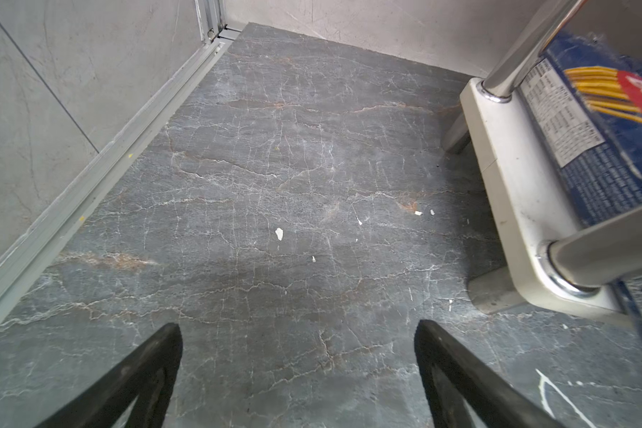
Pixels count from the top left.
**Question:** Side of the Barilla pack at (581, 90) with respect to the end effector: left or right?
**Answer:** Right

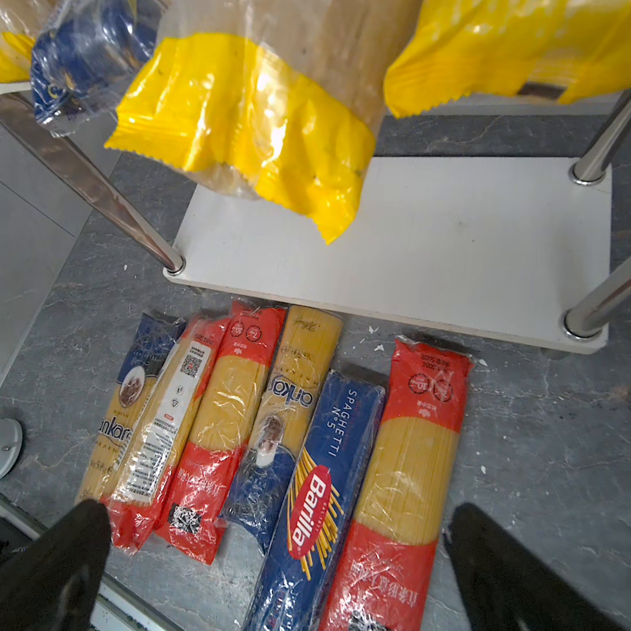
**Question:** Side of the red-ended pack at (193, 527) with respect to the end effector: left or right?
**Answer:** Left

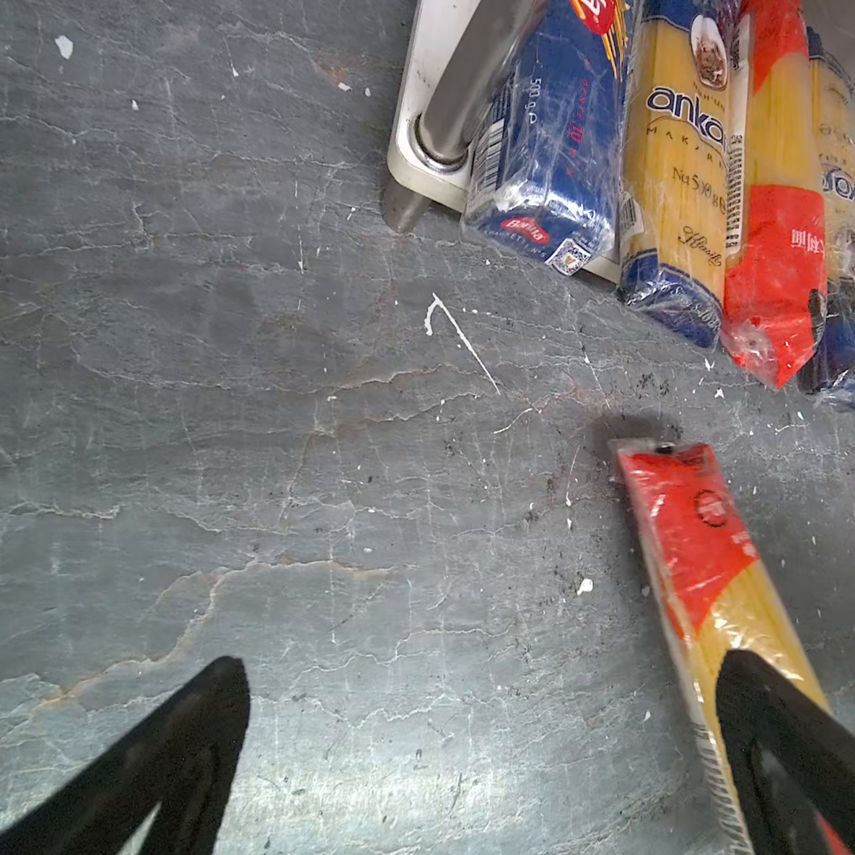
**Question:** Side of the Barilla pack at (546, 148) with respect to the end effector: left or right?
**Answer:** Right

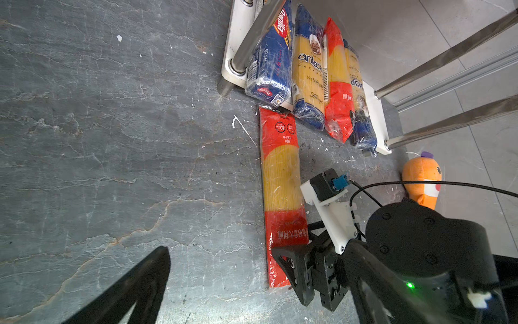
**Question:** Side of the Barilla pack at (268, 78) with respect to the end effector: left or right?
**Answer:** Right

